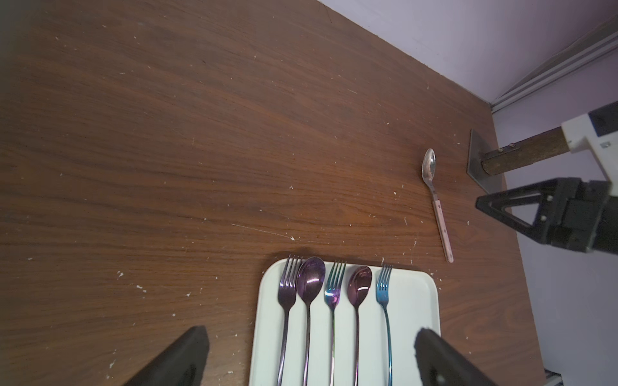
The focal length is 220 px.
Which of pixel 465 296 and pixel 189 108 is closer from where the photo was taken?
pixel 189 108

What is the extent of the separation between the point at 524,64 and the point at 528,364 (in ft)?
2.496

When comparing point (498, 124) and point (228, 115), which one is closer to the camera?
point (228, 115)

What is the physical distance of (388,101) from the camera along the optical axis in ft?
1.650

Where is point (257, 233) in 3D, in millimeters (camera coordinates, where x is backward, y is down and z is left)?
(-286, 37, 68)

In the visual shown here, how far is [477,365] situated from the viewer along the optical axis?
0.417 metres

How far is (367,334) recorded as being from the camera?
12.68 inches

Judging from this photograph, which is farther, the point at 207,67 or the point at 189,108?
the point at 207,67

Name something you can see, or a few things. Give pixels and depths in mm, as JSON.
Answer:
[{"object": "blue fork", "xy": [383, 290], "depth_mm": 346}]

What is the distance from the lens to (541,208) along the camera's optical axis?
0.246 meters

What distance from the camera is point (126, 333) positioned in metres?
0.205

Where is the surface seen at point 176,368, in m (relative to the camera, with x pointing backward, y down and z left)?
(-0.071, 0.050, 0.043)

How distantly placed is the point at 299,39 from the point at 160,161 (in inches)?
13.45

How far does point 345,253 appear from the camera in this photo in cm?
34.6

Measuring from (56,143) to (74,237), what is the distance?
0.305 ft

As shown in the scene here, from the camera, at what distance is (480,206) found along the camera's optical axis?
11.87 inches

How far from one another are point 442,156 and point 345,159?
12.21 inches

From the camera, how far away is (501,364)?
454 millimetres
